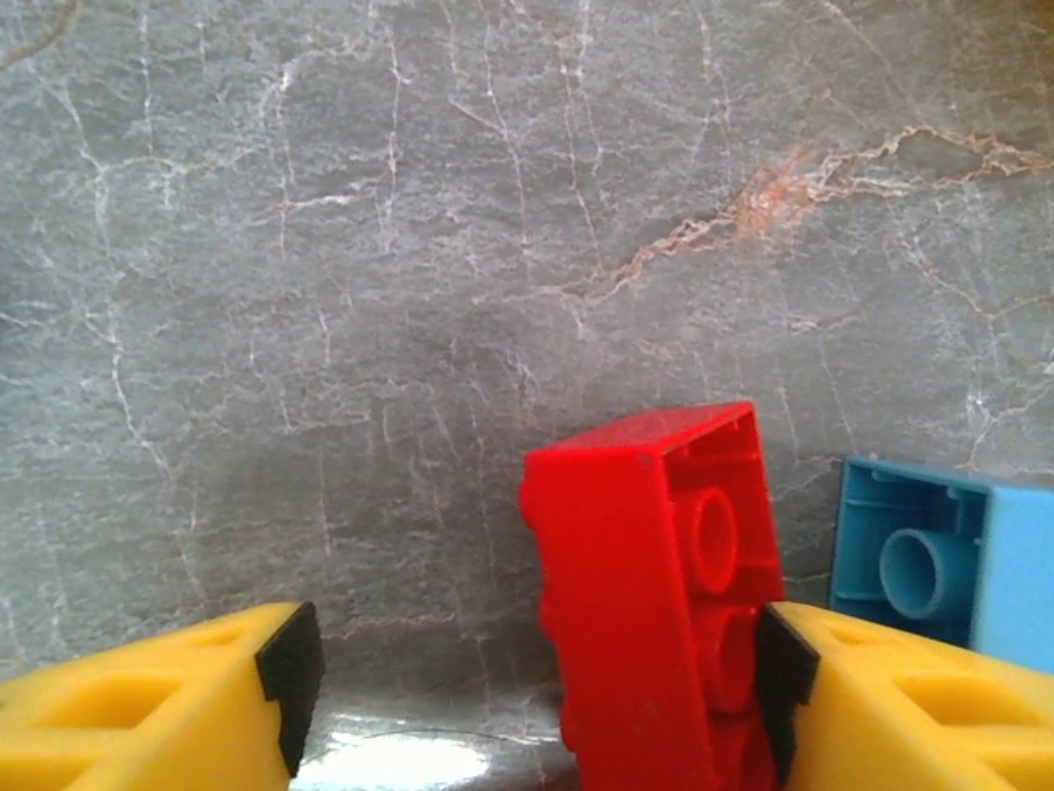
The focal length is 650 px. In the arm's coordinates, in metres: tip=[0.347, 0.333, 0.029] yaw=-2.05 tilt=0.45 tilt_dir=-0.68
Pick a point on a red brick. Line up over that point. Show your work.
Red brick: at (659, 577)
Spot straight below the gripper: (536, 632)
Gap right in the picture ≈ 0.010 m
Gap up in the picture ≈ 0.015 m
Picture right, in the arm's axes = (cos(yaw), sin(yaw)) = (cos(-2.05), sin(-2.05)) = (-0.461, -0.887)
Picture up, in the arm's axes = (-sin(yaw), cos(yaw)) = (0.887, -0.461)
Move = gap right × picture right + gap up × picture up = 0.010 × (-0.461, -0.887) + 0.015 × (0.887, -0.461) = (0.009, -0.016) m
New position = tip + move = (0.347, 0.333) + (0.009, -0.016) = (0.356, 0.317) m
Length of the move = √(0.009² + (-0.016)²) = 0.018 m
Lined up before moving (within 0.02 m)? 0.018 < 0.02, so yes
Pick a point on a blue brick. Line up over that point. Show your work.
Blue brick: at (923, 561)
Spot straight below the gripper: (536, 632)
Gap right in the picture ≈ 0.058 m
Gap up in the picture ≈ 0.010 m
Picture right, in the arm's axes = (cos(yaw), sin(yaw)) = (cos(-2.05), sin(-2.05)) = (-0.461, -0.887)
Picture up, in the arm's axes = (-sin(yaw), cos(yaw)) = (0.887, -0.461)
Move = gap right × picture right + gap up × picture up = 0.058 × (-0.461, -0.887) + 0.010 × (0.887, -0.461) = (-0.018, -0.056) m
New position = tip + move = (0.347, 0.333) + (-0.018, -0.056) = (0.329, 0.277) m
Length of the move = √((-0.018)² + (-0.056)²) = 0.059 m
Lined up before moving (within 0.02 m)? 0.059 ≥ 0.02, so no
